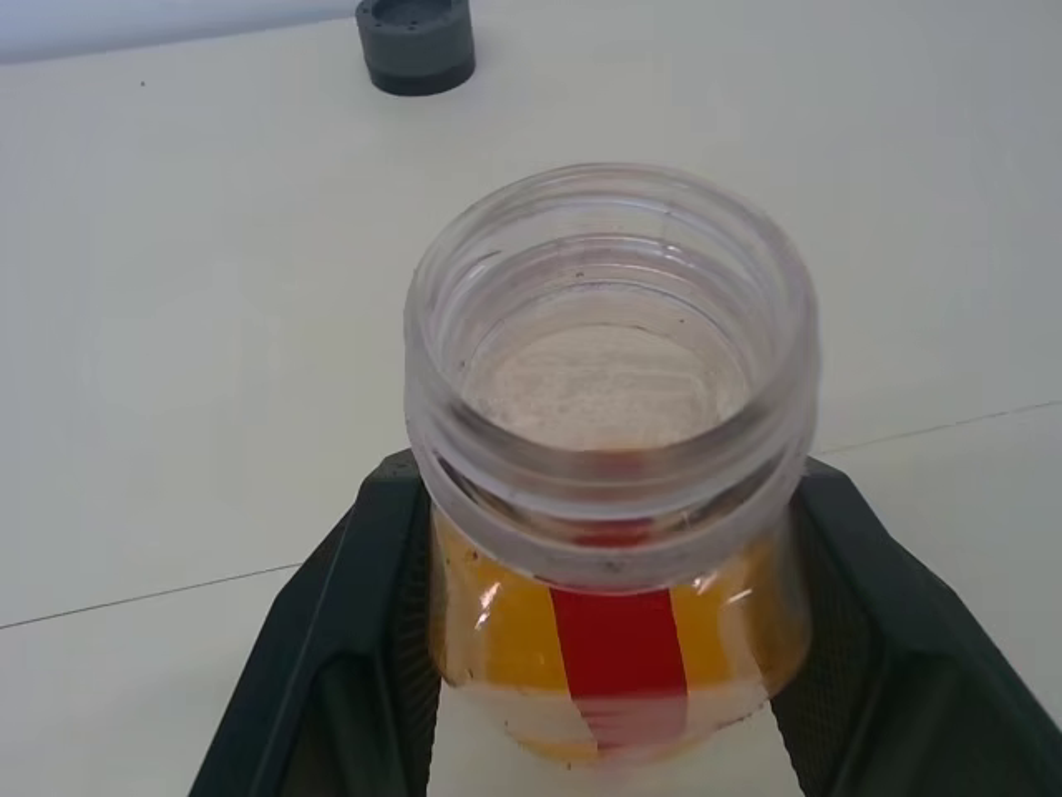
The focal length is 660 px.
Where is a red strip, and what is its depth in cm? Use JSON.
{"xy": [621, 651], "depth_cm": 6.5}
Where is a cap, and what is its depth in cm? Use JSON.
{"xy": [418, 48], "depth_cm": 35.6}
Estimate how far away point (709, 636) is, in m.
0.066
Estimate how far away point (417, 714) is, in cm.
6.8
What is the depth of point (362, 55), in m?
0.404
